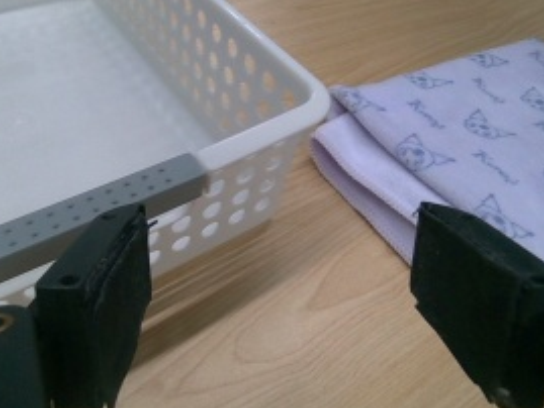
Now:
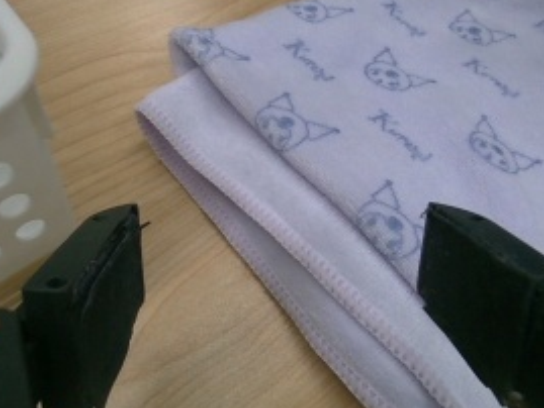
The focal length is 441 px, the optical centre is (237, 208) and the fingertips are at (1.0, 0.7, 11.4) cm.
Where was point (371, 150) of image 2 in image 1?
[477, 174]
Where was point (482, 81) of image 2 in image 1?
out of view
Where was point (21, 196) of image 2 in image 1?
[272, 180]
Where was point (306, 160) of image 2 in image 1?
[435, 177]
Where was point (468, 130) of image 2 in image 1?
[543, 166]
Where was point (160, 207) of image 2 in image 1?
[323, 204]
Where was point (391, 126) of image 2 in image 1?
[488, 160]
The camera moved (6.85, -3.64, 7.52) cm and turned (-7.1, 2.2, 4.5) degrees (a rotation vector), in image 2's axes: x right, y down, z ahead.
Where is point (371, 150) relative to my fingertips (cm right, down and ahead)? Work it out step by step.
Same point in image 1: (477, 174)
Lens distortion: small
With the camera's turn undone = (477, 174) rotated by (7.1, -2.2, -4.5) degrees = (454, 101)
Shift in x = 454 − 371 = 83 px
Pixels from centre = 454 − 237 = 217 px
Depth = (focal length × move right − pixels from centre × move ahead) ÷ shift = (441 × 6.85 − 217 × 7.52) ÷ 83 = (3020.85 − 1631.84) ÷ 83 = 1389.01 ÷ 83 = 16.7 cm
Right of the camera = (x − centre x) × depth ÷ focal length = (371 − 237) × 16.7 ÷ 441 = 5.1 cm
Down from the camera = (y − centre y) × depth ÷ focal length = (150 − 208) × 16.7 ÷ 441 = -2.2 cm
Offset = (right, down, depth) − fingertips = (5.1, -2.2, 16.7) − (1.0, 0.7, 11.4) = (4.1, -2.9, 5.3) cm
Between the fingers? no
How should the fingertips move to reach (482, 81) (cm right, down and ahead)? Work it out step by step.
Same point in image 1: out of view, so can't triangulate
Depth ≈ 19.0 cm
Right of the camera = (x − centre x) × depth ÷ focal length = (482 − 237) × 19.0 ÷ 441 = 10.6 cm
Down from the camera = (y − centre y) × depth ÷ focal length = (81 − 208) × 19.0 ÷ 441 = -5.5 cm
Offset = (right, down, depth) − fingertips = (10.6, -5.5, 19.0) − (1.0, 0.7, 11.4) = (9.6, -6.2, 7.6) cm
Between the fingers? no
